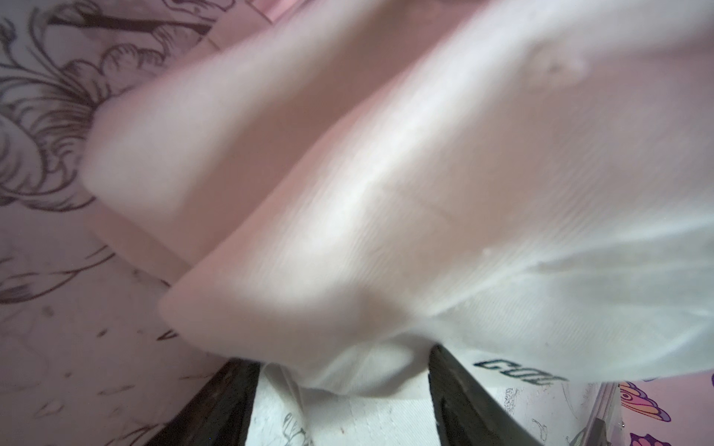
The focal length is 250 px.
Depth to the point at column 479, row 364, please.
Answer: The distance from the camera to the point at column 479, row 364 is 100mm.
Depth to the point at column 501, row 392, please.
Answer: The distance from the camera to the point at column 501, row 392 is 224mm.
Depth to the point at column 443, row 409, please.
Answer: The distance from the camera to the point at column 443, row 409 is 87mm.
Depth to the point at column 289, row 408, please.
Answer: The distance from the camera to the point at column 289, row 408 is 105mm.
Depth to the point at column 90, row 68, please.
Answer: The distance from the camera to the point at column 90, row 68 is 73mm.
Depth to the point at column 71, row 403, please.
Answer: The distance from the camera to the point at column 71, row 403 is 69mm.
